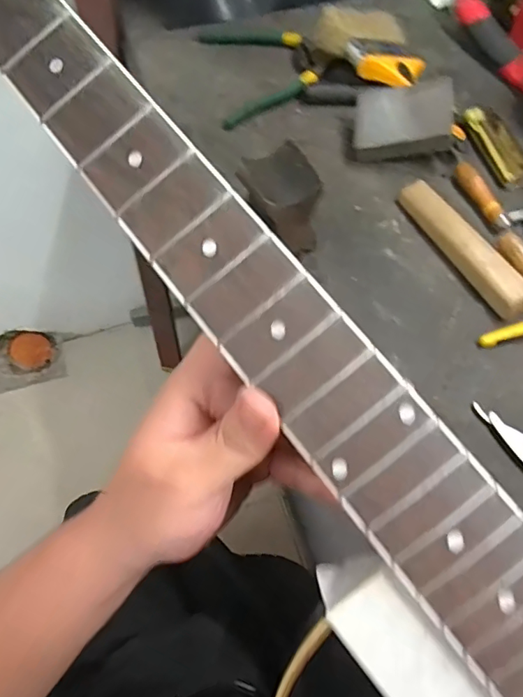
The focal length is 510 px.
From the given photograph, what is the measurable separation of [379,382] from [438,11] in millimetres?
713

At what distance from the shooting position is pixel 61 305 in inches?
50.63

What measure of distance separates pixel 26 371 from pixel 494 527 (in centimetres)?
139.2

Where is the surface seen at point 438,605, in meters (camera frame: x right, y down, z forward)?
(0.073, 0.106, 0.200)

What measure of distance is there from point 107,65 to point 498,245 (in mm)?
397

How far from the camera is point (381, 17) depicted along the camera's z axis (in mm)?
666

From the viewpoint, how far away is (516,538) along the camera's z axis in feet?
0.655

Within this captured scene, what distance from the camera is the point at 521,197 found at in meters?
0.565

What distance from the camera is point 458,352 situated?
18.97 inches

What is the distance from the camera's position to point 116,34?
2.454 ft

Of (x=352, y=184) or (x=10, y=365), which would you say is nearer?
(x=352, y=184)

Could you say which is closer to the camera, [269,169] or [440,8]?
[269,169]

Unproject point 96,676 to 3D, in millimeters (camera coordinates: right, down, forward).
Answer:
(-163, 324, 479)

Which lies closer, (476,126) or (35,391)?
(476,126)

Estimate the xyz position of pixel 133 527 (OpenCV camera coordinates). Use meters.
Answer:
(-0.062, 0.087, 0.243)

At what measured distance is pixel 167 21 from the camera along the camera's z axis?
725 mm

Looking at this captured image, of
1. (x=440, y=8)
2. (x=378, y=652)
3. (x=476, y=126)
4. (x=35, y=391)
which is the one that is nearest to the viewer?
(x=378, y=652)

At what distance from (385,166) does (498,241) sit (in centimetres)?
15.9

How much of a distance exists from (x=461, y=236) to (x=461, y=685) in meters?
0.416

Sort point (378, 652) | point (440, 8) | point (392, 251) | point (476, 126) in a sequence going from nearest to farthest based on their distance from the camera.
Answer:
1. point (378, 652)
2. point (392, 251)
3. point (476, 126)
4. point (440, 8)

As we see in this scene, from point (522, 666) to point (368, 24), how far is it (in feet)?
2.252

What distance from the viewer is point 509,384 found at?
46.4 centimetres

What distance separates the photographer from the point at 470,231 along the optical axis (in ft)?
1.679
